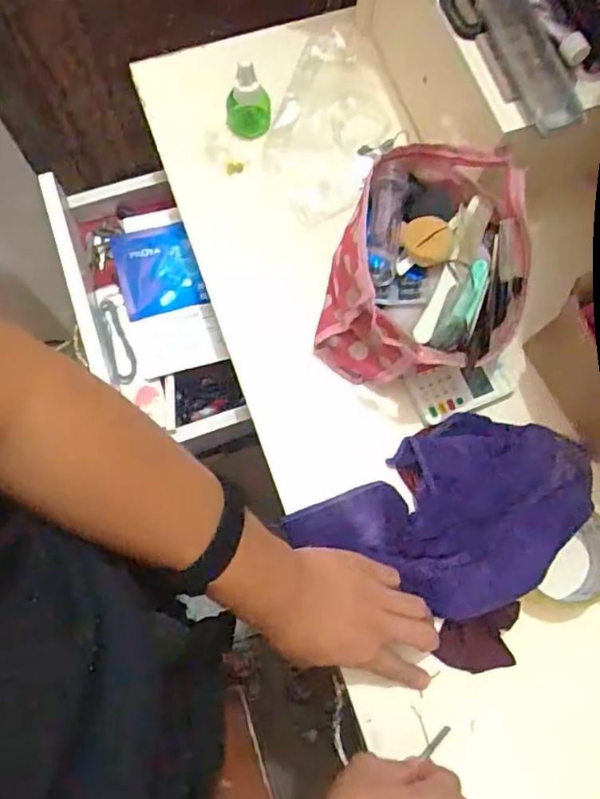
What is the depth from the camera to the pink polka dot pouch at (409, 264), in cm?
52.8
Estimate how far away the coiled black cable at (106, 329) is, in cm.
66.6
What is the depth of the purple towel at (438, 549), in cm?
50.3
